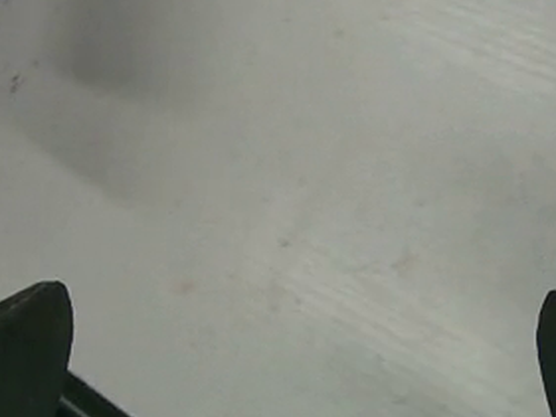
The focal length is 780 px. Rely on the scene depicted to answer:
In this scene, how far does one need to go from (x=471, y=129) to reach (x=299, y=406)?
5.19 inches

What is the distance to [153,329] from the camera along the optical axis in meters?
0.354

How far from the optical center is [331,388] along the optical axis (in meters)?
0.315

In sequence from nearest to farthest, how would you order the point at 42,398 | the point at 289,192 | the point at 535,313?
the point at 42,398, the point at 535,313, the point at 289,192

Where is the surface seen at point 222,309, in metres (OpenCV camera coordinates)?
(-0.024, 0.043, 0.338)

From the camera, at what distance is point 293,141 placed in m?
0.325

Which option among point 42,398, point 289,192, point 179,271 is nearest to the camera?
point 42,398

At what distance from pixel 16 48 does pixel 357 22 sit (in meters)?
0.181

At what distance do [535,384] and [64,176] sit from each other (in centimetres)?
23.4

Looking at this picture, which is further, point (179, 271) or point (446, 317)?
point (179, 271)

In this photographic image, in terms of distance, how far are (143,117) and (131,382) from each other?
0.397 ft

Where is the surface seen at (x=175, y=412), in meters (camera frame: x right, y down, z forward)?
(-0.045, 0.090, 0.348)

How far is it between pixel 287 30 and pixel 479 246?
120mm

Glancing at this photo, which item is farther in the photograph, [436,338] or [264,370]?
[264,370]

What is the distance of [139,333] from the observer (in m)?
0.357

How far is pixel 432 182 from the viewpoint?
0.298 metres

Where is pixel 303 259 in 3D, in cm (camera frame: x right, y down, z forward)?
(1.1, 2.1, 32.2)

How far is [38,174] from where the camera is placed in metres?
0.386

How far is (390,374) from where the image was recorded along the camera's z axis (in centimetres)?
30.4

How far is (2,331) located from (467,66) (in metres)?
0.219

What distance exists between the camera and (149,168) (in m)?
0.357

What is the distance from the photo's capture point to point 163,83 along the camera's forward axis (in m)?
0.355

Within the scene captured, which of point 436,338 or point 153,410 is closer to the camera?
point 436,338
